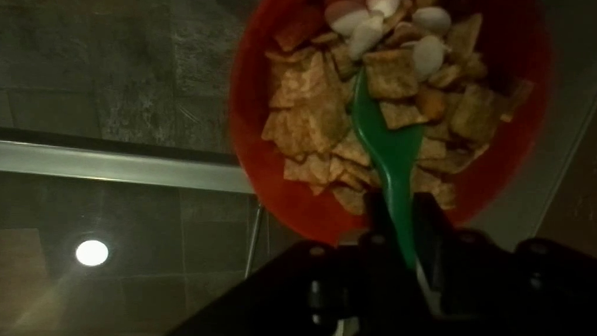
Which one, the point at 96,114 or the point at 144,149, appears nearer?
the point at 144,149

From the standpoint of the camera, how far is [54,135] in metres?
0.211

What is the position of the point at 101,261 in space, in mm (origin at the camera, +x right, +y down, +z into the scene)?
(-484, 232, 1089)

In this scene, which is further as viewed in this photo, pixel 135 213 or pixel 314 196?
pixel 135 213

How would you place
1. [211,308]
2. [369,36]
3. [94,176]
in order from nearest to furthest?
[211,308], [369,36], [94,176]

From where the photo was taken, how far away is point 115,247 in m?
1.078

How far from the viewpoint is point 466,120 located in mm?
162

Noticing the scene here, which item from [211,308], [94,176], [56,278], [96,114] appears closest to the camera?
[211,308]

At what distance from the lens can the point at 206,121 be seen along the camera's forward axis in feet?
3.210

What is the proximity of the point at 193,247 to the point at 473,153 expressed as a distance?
1.021 meters

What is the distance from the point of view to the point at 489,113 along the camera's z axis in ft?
0.528

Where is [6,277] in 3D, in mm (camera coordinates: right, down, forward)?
(-695, 260, 1066)

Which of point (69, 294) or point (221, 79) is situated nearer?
point (221, 79)

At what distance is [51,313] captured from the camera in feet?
3.700

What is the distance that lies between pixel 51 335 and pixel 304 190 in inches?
48.97

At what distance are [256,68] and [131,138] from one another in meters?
0.884

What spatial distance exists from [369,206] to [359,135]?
0.026 meters

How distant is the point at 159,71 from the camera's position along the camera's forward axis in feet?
3.017

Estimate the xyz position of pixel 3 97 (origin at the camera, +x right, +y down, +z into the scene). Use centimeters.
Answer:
(-58.6, -14.0, 89.5)

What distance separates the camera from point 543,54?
0.149m

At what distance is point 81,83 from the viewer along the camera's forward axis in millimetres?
905

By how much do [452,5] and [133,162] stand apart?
15.7cm

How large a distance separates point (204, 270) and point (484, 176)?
1.059 meters
